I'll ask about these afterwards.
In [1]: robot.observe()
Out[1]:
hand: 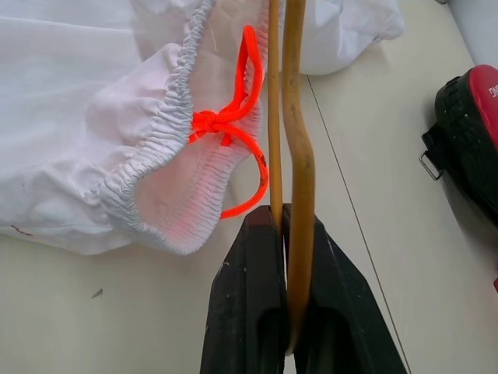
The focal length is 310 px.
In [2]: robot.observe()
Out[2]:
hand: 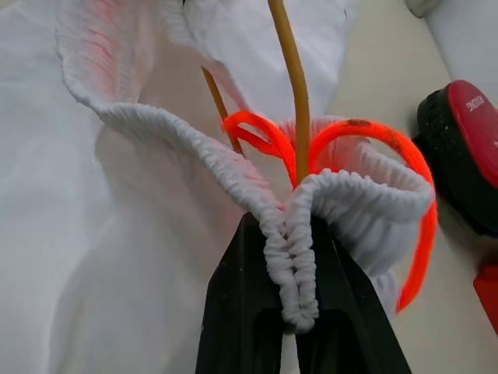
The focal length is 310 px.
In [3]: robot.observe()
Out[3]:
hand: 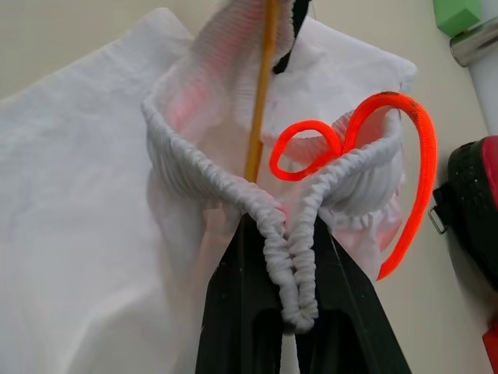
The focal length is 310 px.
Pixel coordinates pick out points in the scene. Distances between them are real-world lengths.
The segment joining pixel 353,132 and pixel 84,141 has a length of 17.1 centimetres.
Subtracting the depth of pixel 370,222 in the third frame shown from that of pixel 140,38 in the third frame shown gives 13.2 centimetres.
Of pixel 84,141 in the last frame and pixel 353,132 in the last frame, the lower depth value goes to pixel 353,132 in the last frame.
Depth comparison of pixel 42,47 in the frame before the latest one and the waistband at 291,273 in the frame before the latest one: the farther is pixel 42,47 in the frame before the latest one.
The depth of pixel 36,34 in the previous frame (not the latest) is 20.3 centimetres.
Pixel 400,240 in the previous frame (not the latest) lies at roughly 7.6 centimetres from the camera.
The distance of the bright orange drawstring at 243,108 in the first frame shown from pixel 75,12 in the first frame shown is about 16.6 centimetres.
